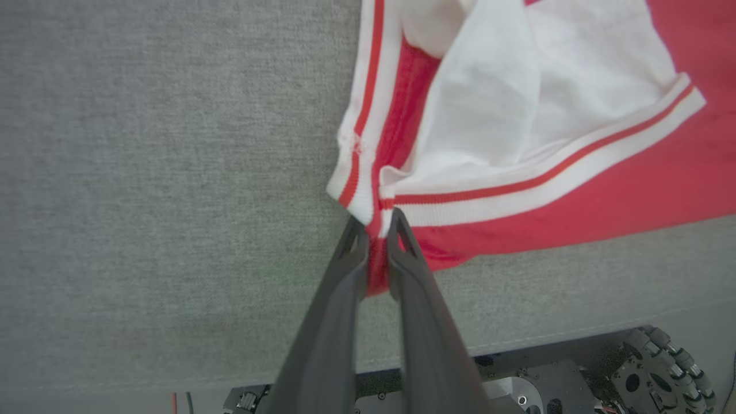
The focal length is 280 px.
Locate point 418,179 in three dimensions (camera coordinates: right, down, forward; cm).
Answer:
(1.9, -0.7, 10.4)

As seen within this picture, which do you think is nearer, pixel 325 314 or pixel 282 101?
pixel 325 314

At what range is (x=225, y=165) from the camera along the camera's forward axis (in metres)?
0.101

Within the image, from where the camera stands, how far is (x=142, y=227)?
101mm

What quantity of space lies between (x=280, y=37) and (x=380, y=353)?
0.130 meters

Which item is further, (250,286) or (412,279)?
(250,286)

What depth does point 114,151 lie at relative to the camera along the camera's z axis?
0.317 feet

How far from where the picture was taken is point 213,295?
4.21 inches

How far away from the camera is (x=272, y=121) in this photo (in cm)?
10.1

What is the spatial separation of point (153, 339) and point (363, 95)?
124mm

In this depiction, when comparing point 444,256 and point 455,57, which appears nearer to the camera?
point 455,57

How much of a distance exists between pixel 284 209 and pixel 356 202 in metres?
0.031

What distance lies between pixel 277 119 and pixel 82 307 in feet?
0.344

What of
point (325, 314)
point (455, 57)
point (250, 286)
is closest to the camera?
point (325, 314)

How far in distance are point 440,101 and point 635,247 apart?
0.394 feet

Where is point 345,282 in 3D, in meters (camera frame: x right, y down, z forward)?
(-0.006, 0.022, 0.071)

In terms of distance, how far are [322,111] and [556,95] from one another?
8.9 cm

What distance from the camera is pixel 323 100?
0.102 m

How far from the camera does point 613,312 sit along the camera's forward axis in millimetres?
129

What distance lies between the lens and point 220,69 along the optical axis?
3.86 inches

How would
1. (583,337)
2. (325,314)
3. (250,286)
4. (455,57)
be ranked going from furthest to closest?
(583,337) > (250,286) > (455,57) > (325,314)

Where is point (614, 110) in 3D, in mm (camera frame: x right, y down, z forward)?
(102, -36, 113)

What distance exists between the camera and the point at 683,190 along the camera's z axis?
126 mm
